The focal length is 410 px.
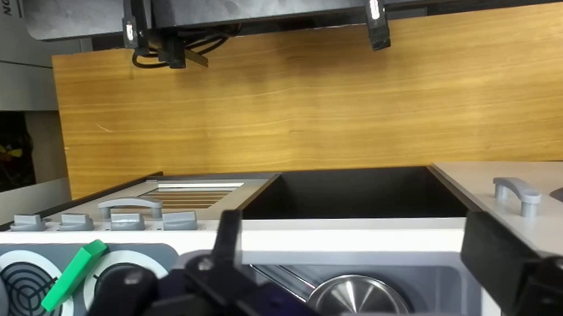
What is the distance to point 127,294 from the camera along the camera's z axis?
99mm

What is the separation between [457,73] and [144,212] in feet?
2.21

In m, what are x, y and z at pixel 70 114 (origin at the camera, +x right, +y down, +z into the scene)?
(-0.515, -0.107, 1.001)

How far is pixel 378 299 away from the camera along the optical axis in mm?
440

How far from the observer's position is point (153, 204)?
54.5 cm

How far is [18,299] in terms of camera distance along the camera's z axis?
1.539 ft

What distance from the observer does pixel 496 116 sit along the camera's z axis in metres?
0.85

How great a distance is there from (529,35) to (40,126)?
1.30m

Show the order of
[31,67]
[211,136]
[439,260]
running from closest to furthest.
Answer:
[439,260] → [211,136] → [31,67]

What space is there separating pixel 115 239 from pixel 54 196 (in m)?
0.82

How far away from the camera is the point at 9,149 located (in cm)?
118.3

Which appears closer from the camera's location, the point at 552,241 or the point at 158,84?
the point at 552,241

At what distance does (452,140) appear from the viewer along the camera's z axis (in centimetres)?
87.1

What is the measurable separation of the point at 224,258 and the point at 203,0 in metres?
0.42

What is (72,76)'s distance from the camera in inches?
38.80

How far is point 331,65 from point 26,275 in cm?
67.6

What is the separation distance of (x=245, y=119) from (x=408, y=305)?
0.60m

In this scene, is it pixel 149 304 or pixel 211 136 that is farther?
pixel 211 136

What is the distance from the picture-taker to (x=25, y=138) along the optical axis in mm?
1234

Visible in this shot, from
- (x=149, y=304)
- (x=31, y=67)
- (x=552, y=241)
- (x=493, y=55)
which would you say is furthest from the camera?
(x=31, y=67)

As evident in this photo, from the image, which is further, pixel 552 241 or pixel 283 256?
pixel 283 256

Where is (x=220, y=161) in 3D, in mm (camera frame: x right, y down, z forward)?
(-143, 8, 958)

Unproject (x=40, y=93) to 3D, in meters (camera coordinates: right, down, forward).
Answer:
(-0.652, -0.174, 1.108)
